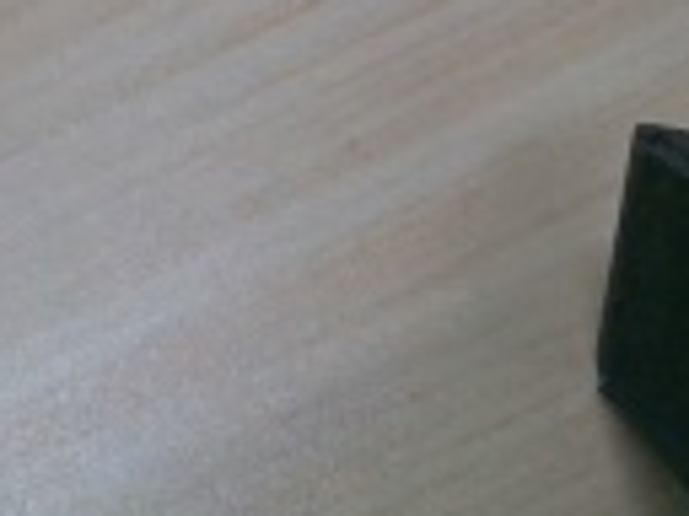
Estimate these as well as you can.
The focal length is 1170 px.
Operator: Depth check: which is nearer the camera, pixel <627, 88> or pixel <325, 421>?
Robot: pixel <325, 421>
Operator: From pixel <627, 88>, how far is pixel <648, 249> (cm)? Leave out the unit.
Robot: 4.6
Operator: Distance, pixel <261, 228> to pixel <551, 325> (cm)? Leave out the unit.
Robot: 3.0
